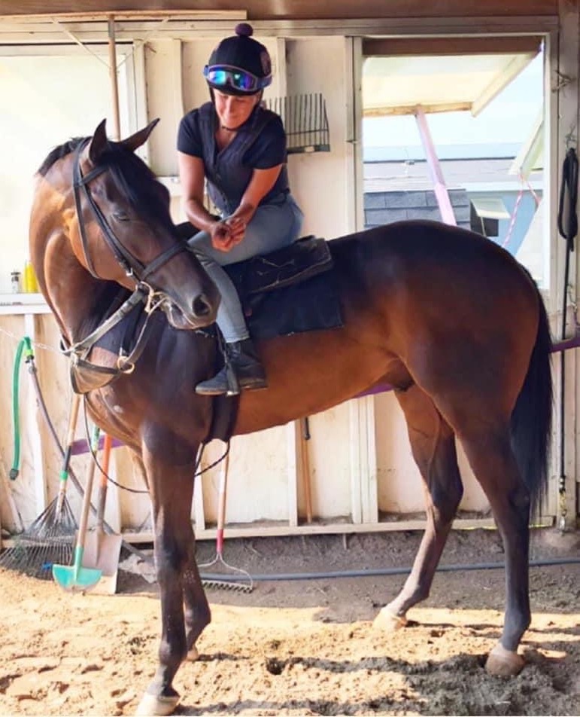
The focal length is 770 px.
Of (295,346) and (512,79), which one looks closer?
(295,346)

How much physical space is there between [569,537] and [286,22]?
304 cm

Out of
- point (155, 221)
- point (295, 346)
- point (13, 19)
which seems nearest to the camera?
point (155, 221)

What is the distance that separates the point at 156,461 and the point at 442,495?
1.35 metres

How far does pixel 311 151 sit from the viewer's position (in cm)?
385

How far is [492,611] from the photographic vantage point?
3473mm

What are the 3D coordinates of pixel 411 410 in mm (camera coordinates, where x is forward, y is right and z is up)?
(3412, 539, -231)

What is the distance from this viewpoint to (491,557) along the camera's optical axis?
13.4ft

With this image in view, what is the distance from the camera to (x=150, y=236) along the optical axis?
2.36 metres

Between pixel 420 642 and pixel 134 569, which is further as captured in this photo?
pixel 134 569

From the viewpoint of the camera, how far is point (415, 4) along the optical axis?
150 inches

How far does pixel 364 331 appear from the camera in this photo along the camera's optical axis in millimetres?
2947

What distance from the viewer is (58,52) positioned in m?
3.86

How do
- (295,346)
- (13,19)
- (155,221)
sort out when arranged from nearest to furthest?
(155,221), (295,346), (13,19)

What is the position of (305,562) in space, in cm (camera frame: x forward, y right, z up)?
(410, 8, -108)

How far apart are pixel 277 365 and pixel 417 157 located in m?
2.00

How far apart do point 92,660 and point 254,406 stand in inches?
46.6

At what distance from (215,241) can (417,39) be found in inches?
80.0

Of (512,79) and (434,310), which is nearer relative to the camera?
(434,310)

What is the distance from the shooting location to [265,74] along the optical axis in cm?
260

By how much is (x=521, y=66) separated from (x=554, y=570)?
2.64m

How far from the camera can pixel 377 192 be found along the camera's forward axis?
4176 millimetres

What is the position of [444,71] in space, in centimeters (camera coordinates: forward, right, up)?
(415, 83, 154)
